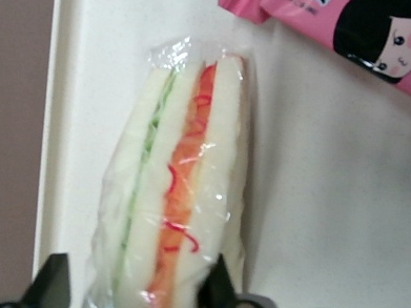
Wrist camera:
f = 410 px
alignment offset from the tool axis to the sandwich at (177, 224): Right by 0.6in, up by 0.9in
